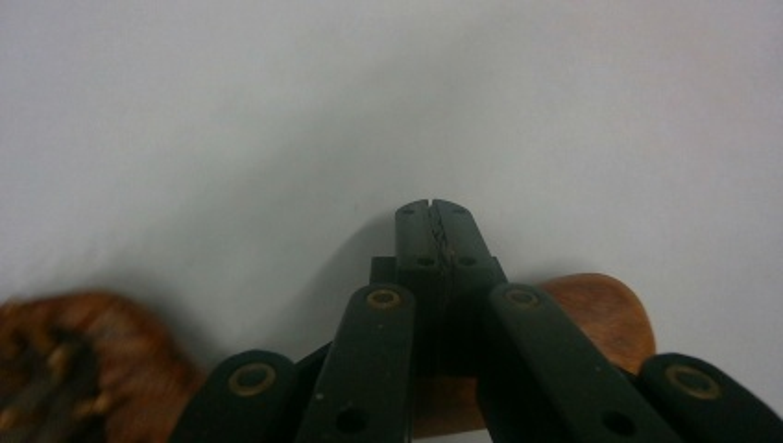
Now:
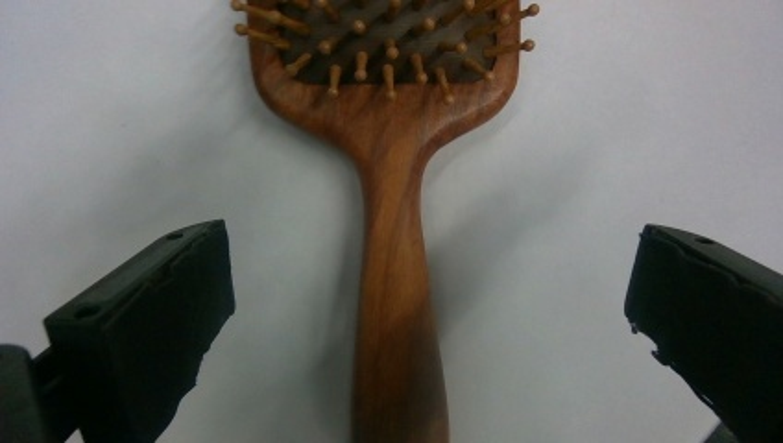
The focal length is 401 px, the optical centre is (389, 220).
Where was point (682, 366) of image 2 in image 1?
on the gripper
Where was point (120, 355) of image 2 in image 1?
on the gripper
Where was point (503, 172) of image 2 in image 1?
out of view
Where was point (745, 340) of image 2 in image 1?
on the gripper
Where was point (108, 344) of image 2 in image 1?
on the gripper
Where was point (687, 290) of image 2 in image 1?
on the gripper
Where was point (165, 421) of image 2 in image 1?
on the gripper
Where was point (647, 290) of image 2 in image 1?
on the gripper
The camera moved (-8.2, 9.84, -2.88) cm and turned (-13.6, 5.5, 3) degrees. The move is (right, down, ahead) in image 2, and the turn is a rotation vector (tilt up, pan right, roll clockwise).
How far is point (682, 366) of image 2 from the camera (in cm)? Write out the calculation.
Same point in image 1: it moves with the camera, so can't triangulate
Depth ≈ 7.3 cm
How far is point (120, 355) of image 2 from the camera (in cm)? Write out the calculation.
Same point in image 1: it moves with the camera, so can't triangulate
Depth ≈ 5.7 cm
